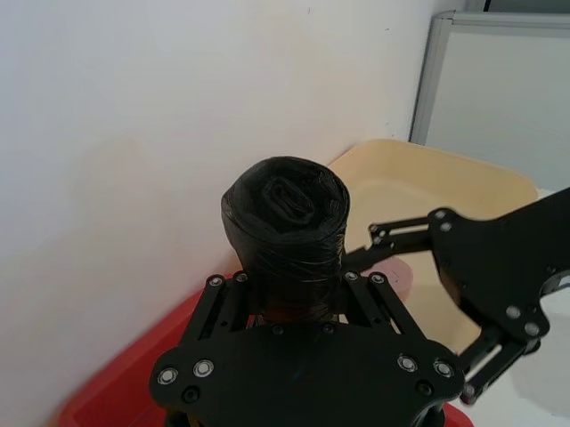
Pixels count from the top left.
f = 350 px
(1) I want to know how far the grey-framed panel @ (499, 89) is from the camera. Report lengths in mm.
Solution: 642 mm.
(2) For this image, determine the depth of the point at (483, 378). Report lengths in mm.
Solution: 150 mm.
(3) Assess if the point at (292, 115) is at a larger distance from the camera than the point at (281, 32).
Solution: Yep.
(4) Find the difference in distance from the camera, the point at (339, 189) versus the point at (430, 392). Report lengths in mm.
Solution: 32 mm.
(5) Which is farther from the spot the photo was taken from, the point at (111, 179) or the point at (439, 81)?
Solution: The point at (439, 81).
(6) What is the Euclidean distance between the point at (339, 189) and the grey-framed panel @ (499, 89) (mm)?
Solution: 673 mm.
